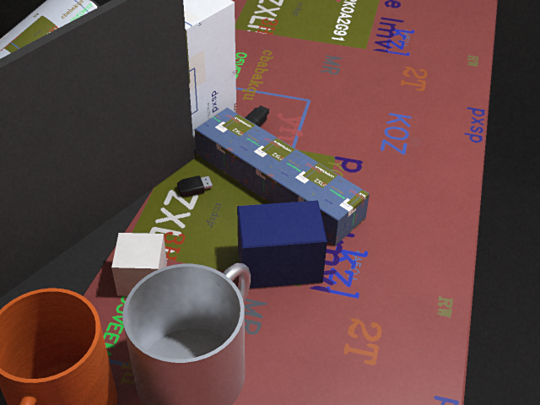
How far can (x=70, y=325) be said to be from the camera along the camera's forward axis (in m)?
0.62

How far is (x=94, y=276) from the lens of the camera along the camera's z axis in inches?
28.59

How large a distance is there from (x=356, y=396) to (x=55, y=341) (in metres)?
0.25

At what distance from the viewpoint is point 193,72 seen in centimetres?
78.0

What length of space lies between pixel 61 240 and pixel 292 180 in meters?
0.23

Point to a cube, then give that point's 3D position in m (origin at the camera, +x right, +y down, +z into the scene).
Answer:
[137,259], at (-0.116, 0.050, 0.690)

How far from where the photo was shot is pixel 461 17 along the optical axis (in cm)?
103.7

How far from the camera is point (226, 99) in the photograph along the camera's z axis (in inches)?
33.33

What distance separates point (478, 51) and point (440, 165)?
22.2 centimetres

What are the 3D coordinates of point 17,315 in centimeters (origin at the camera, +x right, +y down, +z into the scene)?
(-19.0, 8.5, 59.1)

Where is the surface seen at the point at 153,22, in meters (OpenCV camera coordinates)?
(-0.101, -0.157, 0.685)

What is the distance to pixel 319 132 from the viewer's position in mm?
872

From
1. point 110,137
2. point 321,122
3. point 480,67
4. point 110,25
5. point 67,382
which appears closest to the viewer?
point 67,382

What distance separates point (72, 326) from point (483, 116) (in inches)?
20.61

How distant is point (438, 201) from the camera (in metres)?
0.80

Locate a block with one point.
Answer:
(282, 243)

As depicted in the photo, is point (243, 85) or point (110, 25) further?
point (243, 85)

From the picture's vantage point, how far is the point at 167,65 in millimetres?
728

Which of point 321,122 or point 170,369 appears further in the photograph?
point 321,122
